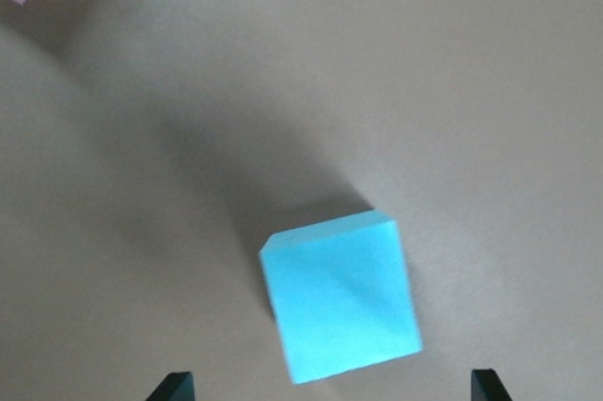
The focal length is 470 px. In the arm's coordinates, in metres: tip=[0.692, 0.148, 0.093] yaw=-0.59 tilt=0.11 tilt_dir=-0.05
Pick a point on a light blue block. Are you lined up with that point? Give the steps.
Light blue block: at (336, 278)
Where the gripper would land: (331, 339)
Offset right in the picture ≈ 0.003 m
Offset up in the picture ≈ 0.027 m
Picture right, in the arm's axes = (cos(yaw), sin(yaw)) = (cos(-0.59), sin(-0.59)) = (0.831, -0.556)
Picture up, in the arm's axes = (-sin(yaw), cos(yaw)) = (0.556, 0.831)
Move = offset right · picture right + offset up · picture up = 0.003 · (0.831, -0.556) + 0.027 · (0.556, 0.831) = (0.018, 0.021) m
Target = tip + move = (0.692, 0.148) + (0.018, 0.021) = (0.710, 0.169) m
Distance to move = √(0.018² + 0.021²) = 0.028 m
Lined up (within 0.02 m)? 0.028 ≥ 0.02, so no
